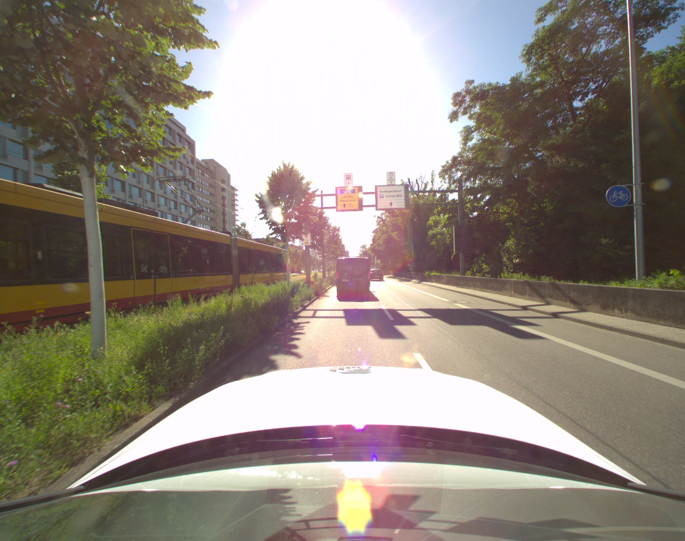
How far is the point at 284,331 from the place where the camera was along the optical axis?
243 inches

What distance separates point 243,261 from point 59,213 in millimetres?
9105

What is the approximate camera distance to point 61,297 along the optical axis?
5.88m

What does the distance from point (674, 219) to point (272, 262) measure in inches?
800

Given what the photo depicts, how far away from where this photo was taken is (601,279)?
861 cm

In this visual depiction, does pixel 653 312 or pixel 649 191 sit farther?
pixel 649 191

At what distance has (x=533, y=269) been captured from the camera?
39.5 ft

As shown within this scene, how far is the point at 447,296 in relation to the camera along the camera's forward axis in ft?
42.5

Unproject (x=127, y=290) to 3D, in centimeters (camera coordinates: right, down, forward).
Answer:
(-646, 64, 754)

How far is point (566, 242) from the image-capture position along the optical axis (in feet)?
35.0

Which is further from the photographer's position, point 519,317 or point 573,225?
point 573,225

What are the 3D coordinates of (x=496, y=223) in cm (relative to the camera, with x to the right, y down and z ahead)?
(1057, -320, 1820)

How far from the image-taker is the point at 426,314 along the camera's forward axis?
8.17 m

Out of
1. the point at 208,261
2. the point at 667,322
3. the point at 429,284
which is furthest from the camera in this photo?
the point at 429,284

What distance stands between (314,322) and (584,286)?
836 centimetres

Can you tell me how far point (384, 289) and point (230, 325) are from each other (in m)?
13.3

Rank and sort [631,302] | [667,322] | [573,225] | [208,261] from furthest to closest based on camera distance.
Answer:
[208,261] → [573,225] → [631,302] → [667,322]

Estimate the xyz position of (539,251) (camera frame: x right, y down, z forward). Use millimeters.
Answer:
(9249, -812, 12342)

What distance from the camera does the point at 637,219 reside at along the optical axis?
26.9ft

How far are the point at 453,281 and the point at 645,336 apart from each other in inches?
528

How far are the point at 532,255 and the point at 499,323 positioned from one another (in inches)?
291

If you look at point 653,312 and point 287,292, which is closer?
point 653,312

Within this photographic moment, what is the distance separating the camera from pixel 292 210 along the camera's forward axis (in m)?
12.7
